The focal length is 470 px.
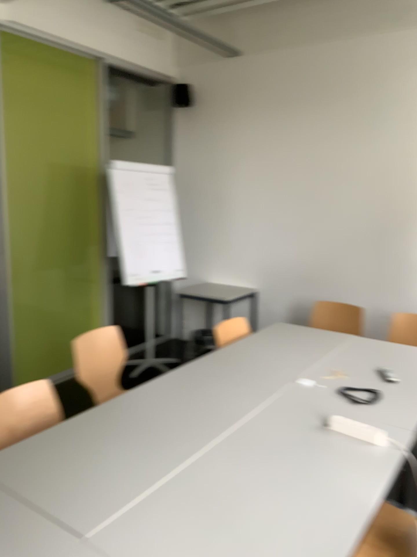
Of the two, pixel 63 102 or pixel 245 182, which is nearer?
pixel 63 102

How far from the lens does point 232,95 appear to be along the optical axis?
482 centimetres

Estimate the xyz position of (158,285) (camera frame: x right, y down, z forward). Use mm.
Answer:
(-446, 115, 4250)

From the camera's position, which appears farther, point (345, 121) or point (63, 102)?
point (345, 121)

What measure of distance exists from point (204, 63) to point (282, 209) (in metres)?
1.78

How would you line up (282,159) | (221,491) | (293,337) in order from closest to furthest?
(221,491) → (293,337) → (282,159)

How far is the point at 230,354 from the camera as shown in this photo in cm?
274

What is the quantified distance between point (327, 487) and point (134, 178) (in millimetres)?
3132

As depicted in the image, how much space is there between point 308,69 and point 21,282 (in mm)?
3173

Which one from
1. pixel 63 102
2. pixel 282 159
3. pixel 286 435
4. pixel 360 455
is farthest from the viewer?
pixel 282 159

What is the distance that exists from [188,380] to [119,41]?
3.33 m

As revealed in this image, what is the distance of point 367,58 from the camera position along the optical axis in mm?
4031

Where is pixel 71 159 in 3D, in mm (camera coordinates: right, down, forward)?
(-1182, -985, 4066)

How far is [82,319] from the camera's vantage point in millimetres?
4359

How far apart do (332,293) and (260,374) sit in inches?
87.3

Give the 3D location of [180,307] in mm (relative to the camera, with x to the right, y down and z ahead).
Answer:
(-268, 336, 4582)

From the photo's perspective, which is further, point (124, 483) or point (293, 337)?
point (293, 337)

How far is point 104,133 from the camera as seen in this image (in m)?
4.37

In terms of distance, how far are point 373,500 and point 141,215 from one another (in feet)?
10.2

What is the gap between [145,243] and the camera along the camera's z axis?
4.10m

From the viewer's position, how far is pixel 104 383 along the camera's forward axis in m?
2.81

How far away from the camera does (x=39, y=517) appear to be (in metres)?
1.33

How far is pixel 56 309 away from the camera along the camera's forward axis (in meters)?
4.09
